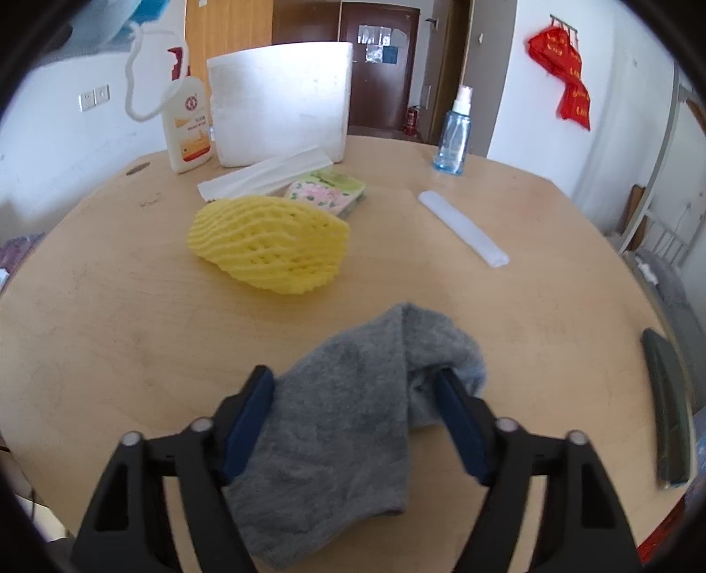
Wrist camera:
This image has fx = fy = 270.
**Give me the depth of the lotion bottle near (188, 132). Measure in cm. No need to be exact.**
approx. 27 centimeters

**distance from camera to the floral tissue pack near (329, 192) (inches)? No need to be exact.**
approx. 8 inches

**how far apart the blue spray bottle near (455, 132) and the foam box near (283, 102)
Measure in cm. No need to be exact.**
approx. 22 centimeters

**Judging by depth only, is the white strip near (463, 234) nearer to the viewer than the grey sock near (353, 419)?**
nope

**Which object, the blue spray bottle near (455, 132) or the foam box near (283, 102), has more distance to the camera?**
the blue spray bottle

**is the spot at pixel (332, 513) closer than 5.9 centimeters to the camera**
nope

